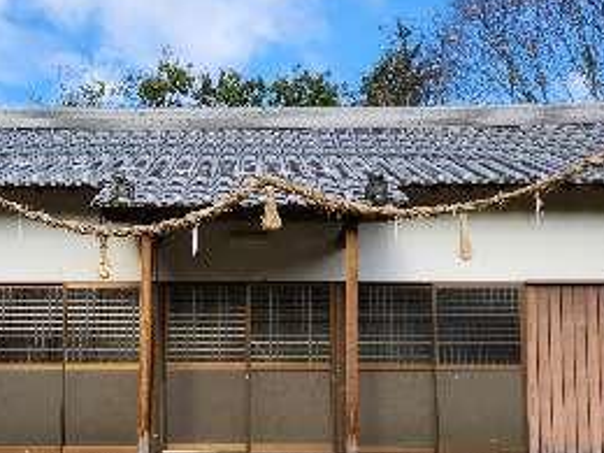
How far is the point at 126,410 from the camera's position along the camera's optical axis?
32.9ft

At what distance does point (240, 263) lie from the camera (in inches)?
409

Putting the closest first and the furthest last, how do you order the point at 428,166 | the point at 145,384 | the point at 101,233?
the point at 101,233
the point at 145,384
the point at 428,166

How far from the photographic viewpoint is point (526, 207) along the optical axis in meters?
10.6

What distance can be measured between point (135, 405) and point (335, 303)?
243 centimetres

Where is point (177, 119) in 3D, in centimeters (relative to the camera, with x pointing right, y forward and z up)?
(-178, 1378, 150)

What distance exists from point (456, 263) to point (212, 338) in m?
2.75

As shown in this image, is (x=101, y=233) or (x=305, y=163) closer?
(x=101, y=233)

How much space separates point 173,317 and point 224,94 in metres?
15.7

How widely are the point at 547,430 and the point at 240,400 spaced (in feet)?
10.8

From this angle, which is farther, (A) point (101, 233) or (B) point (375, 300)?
(B) point (375, 300)

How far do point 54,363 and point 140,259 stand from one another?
147 cm

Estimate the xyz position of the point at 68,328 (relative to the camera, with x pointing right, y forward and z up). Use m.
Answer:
(-2.53, 10.19, -1.10)

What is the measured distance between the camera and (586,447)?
10.3 m

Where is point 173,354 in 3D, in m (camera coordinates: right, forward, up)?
(-1.40, 10.31, -1.39)

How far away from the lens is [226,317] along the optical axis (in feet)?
34.2

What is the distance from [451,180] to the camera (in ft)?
33.6

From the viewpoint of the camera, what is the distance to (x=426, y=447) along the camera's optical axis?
10251 millimetres

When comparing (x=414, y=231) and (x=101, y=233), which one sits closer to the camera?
(x=101, y=233)

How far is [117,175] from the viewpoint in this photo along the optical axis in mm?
10045

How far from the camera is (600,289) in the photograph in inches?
418

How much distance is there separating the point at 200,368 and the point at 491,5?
1684 cm

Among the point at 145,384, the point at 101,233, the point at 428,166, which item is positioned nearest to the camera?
the point at 101,233
